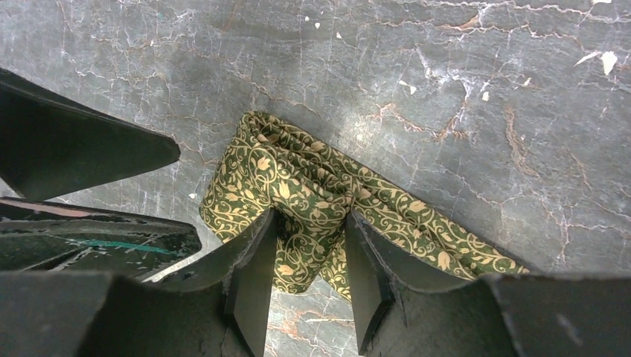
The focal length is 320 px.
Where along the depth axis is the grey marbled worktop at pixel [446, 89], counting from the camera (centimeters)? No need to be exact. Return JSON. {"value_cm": 15}
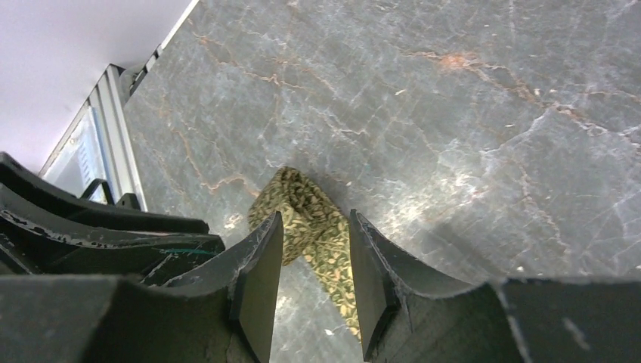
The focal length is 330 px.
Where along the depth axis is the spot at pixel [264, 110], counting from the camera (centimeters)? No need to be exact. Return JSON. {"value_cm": 29}
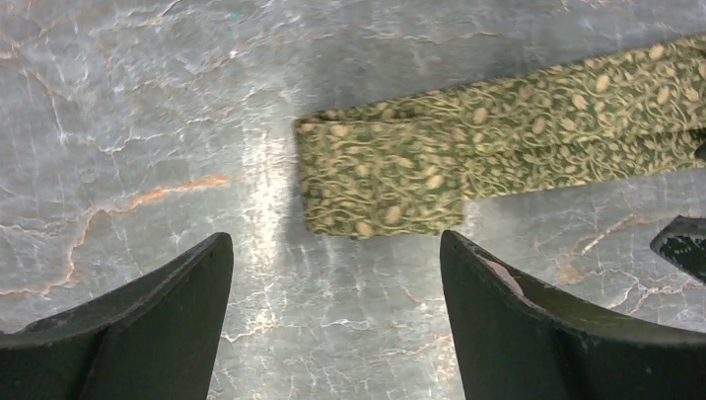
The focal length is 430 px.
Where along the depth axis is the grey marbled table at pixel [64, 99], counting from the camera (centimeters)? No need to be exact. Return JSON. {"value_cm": 21}
